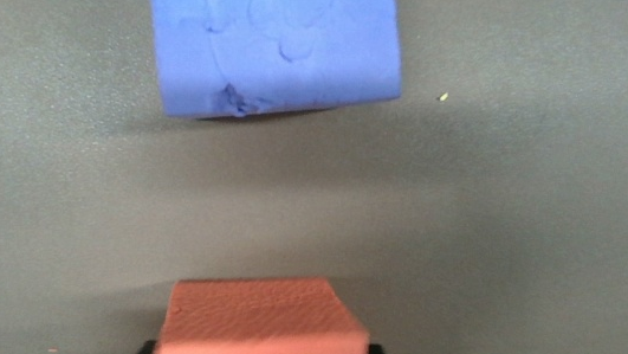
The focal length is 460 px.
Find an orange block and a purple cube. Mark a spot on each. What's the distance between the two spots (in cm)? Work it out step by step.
Orange block: pixel (260, 333), depth ≈ 13.2 cm
Purple cube: pixel (273, 12), depth ≈ 11.3 cm
Difference across the image ≈ 8.5 cm
Depth difference = 13.2 − 11.3 = 1.9 cm
Distance = √(difference across the image² + depth difference²) = √(8.5² + 1.9²) = 8.7 cm
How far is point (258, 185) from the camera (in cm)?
17.8
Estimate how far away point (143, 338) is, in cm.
18.4
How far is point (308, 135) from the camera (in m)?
0.177
